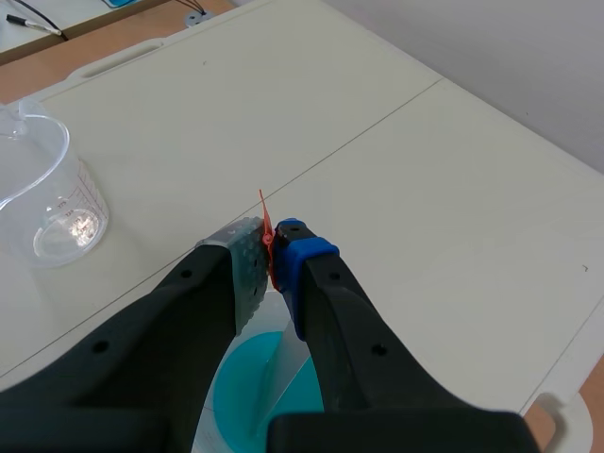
### Find the depth of the surface at column 411, row 42. Measure in millimeters.
592 mm

### What's the distance to the surface at column 305, row 122 from the camera position? Measure in millimeters.
390 mm

### Say the depth of the surface at column 396, row 169. Measure in millimeters.
362 mm

